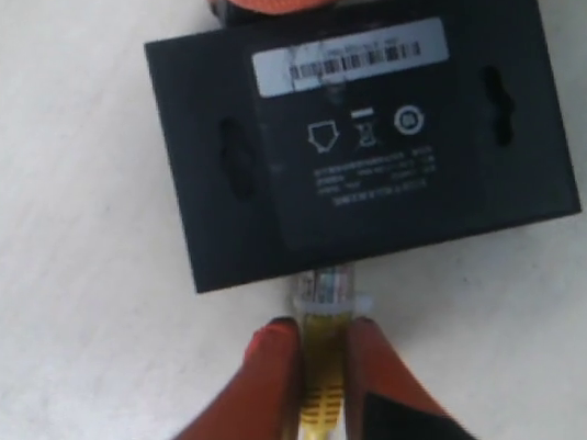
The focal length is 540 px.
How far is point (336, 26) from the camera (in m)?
0.103
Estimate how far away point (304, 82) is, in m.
0.102
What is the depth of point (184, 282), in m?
0.130
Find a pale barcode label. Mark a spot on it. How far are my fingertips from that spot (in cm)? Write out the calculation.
Where the fingertips would meet: pixel (324, 355), depth ~ 12.0 cm
Pale barcode label: pixel (415, 44), depth ~ 10.4 cm
Ahead = object depth - fingertip depth = 10.4 - 12.0 = -1.6 cm
Right of the fingertips ~ 1.7 cm
Down from the fingertips ~ -6.4 cm
Distance = sqrt(ahead**2 + right**2 + down**2) = sqrt((-1.6)**2 + 1.7**2 + (-6.4)**2) = 6.8 cm
